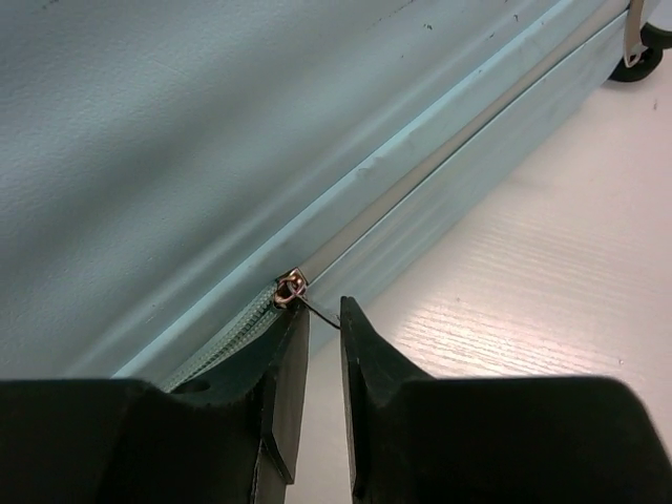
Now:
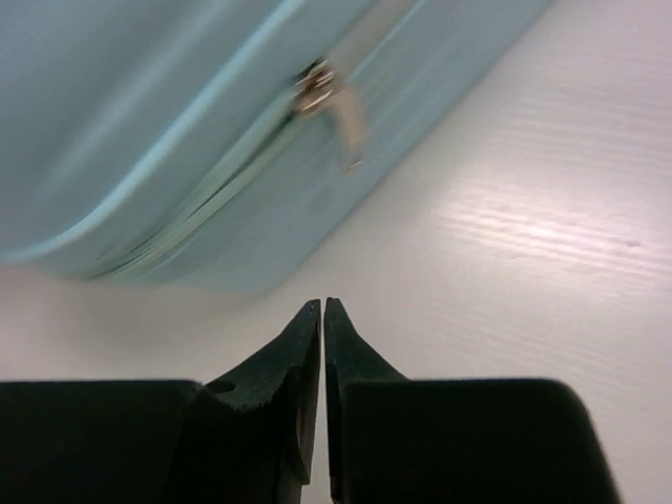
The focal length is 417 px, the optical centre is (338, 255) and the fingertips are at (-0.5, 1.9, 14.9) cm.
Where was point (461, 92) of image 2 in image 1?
[437, 238]
